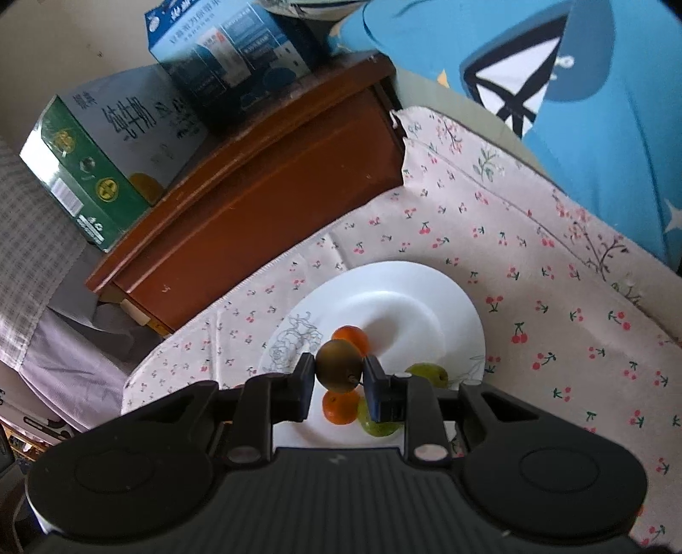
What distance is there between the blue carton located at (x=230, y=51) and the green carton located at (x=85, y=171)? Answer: Roughly 30.7 cm in a straight line.
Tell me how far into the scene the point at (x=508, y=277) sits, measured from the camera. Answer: Roughly 23.2 cm from the viewpoint.
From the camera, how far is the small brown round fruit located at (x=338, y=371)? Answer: It's about 13.6 cm away.
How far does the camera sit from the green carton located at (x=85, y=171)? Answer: The depth is 26.1 cm.
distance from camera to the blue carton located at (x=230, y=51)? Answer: About 39.4 cm from the camera.
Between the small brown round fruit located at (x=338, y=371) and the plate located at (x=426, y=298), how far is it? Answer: 14.1 cm or so.
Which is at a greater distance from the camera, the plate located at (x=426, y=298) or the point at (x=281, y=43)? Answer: That would be the point at (x=281, y=43).
